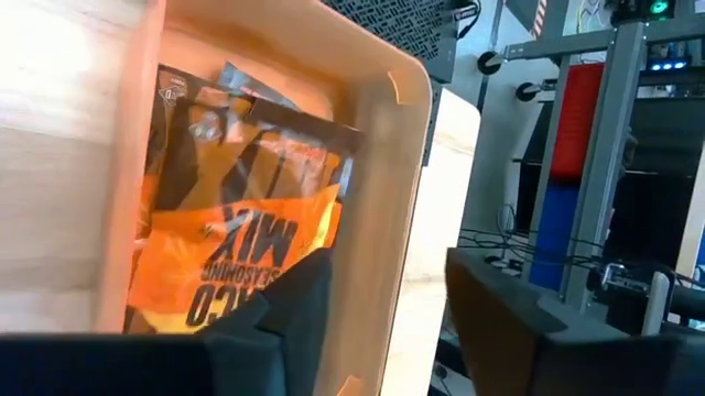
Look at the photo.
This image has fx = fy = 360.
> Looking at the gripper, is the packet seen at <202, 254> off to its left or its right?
left
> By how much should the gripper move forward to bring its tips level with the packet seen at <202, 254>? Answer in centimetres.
1.7 centimetres
